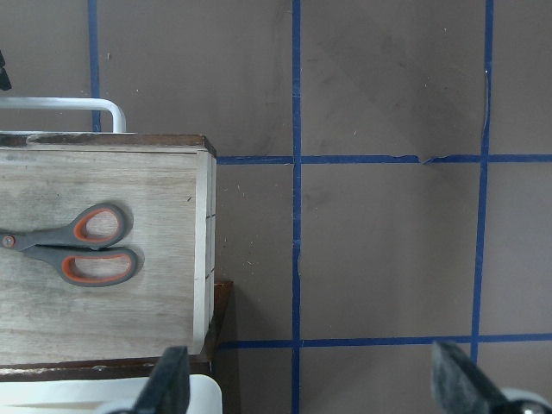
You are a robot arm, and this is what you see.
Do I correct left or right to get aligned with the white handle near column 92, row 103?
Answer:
left
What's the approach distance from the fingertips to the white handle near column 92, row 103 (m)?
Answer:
0.203
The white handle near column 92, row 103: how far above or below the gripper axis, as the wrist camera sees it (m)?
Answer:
0.126 up
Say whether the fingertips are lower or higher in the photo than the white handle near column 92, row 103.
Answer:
lower
